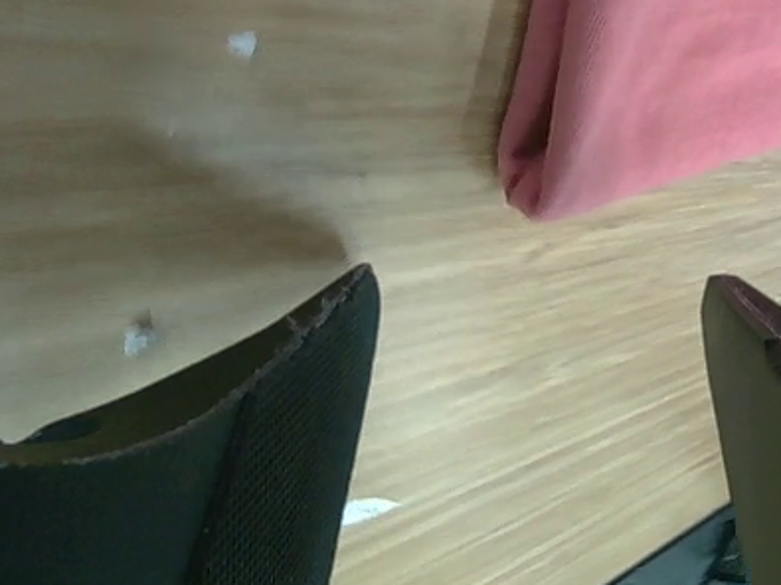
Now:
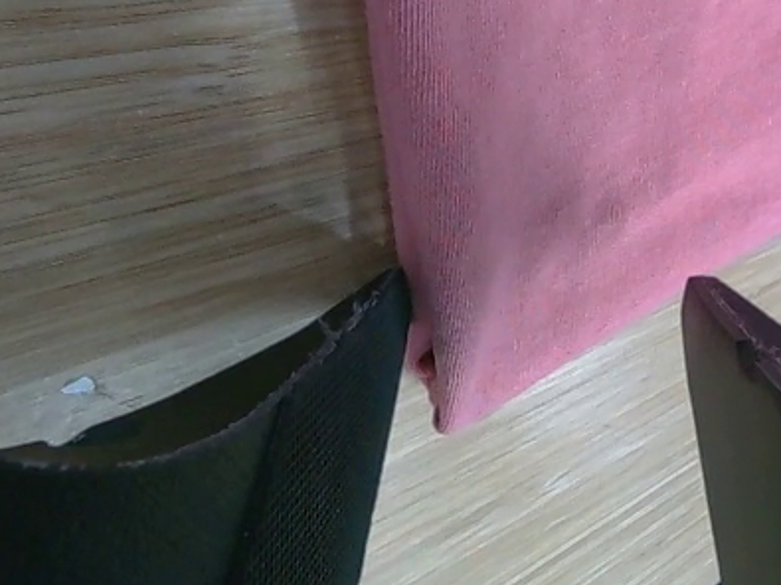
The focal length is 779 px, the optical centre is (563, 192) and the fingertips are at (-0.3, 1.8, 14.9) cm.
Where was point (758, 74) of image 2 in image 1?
out of view
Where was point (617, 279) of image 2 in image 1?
[695, 121]
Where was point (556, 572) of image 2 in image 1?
[523, 484]
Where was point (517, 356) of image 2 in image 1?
[610, 159]
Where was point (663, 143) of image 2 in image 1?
out of view
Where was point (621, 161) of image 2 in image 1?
[720, 0]
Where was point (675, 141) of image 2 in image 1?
[763, 0]
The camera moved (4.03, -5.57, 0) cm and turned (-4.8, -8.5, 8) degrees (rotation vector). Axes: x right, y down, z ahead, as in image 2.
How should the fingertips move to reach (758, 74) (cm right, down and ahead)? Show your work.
Same point in image 1: out of view, so can't triangulate
Estimated depth ≈ 17.3 cm
Right of the camera = (x − centre x) × depth ÷ focal length = (758 − 563) × 17.3 ÷ 779 = 4.3 cm
Down from the camera = (y − centre y) × depth ÷ focal length = (74 − 192) × 17.3 ÷ 779 = -2.6 cm
Offset = (right, down, depth) − fingertips = (4.3, -2.6, 17.3) − (-0.3, 1.8, 14.9) = (4.6, -4.4, 2.4) cm
Between the fingers? no
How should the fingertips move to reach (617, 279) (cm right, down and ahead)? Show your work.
Same point in image 1: (695, 121)
Lens distortion: small
Corrected for the turn = (695, 121) rotated by (4.8, 8.5, -8) degrees = (803, 24)
Disparity in y = 24 − 279 = -255 px
Pixels from centre = 24 − 192 = -168 px
Depth = (focal length × move down − pixels from centre × move ahead) ÷ disparity = (779 × (-5.57) − (-168) × 0) ÷ (-255) = (-4339.03 − 0) ÷ (-255) = -4339.03 ÷ (-255) = 17.0 cm
Right of the camera = (x − centre x) × depth ÷ focal length = (617 − 563) × 17.0 ÷ 779 = 1.2 cm
Down from the camera = (y − centre y) × depth ÷ focal length = (279 − 192) × 17.0 ÷ 779 = 1.9 cm
Offset = (right, down, depth) − fingertips = (1.2, 1.9, 17.0) − (-0.3, 1.8, 14.9) = (1.5, 0.1, 2.1) cm
Between the fingers? maybe
